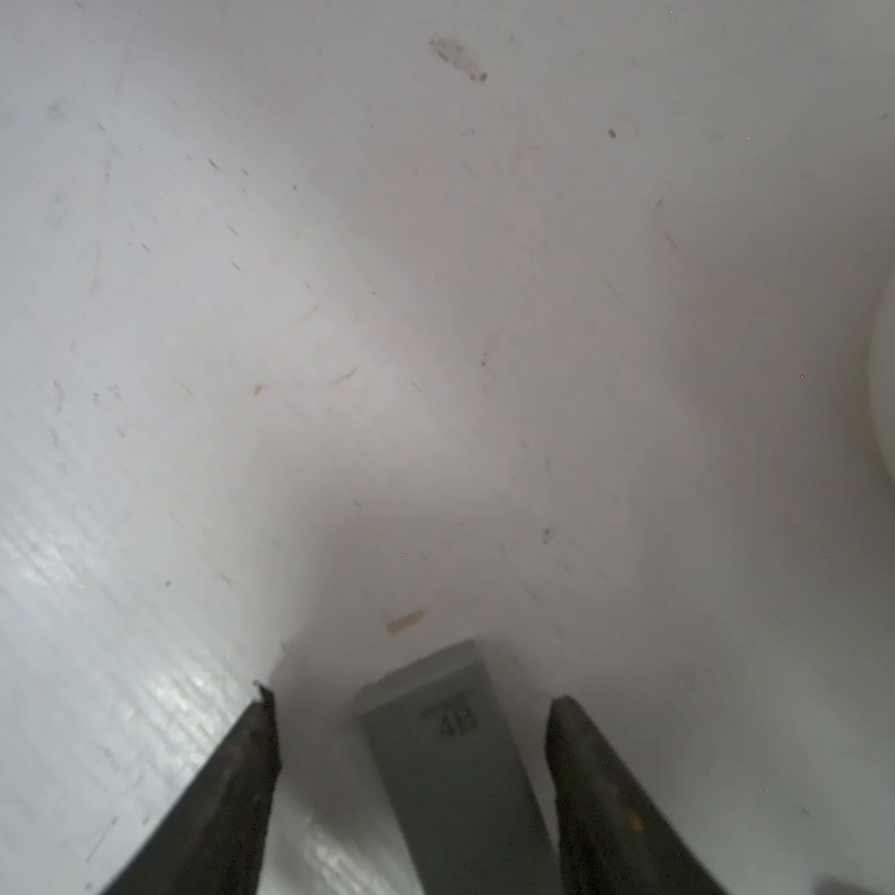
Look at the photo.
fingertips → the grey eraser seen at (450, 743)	12 mm.
